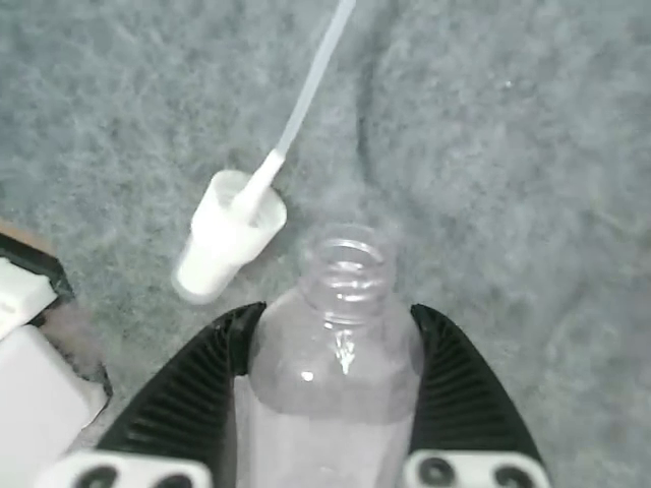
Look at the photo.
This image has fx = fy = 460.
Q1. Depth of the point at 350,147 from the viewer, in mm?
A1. roughly 128 millimetres

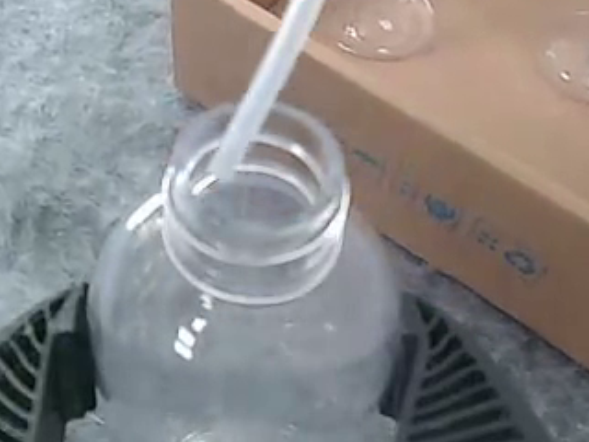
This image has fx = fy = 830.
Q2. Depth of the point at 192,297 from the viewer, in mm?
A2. roughly 108 millimetres

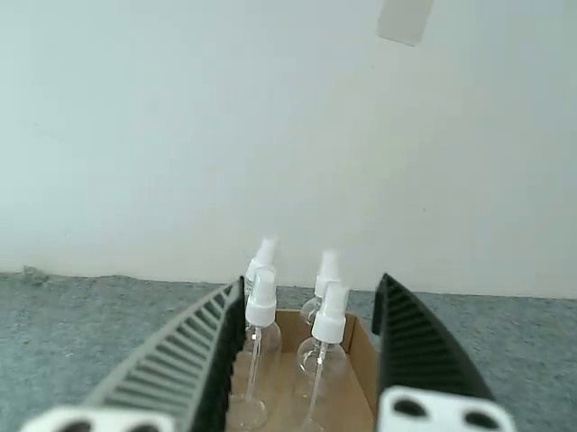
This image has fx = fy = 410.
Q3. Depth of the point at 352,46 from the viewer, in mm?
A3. roughly 450 millimetres

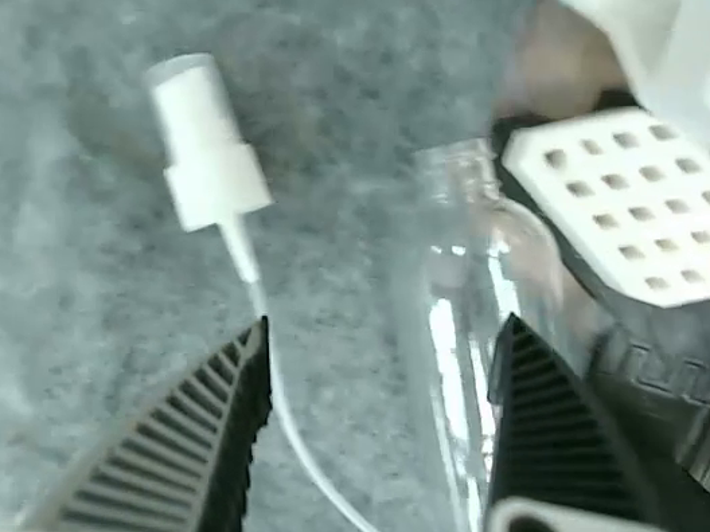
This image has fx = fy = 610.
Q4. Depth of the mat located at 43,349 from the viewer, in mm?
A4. roughly 174 millimetres

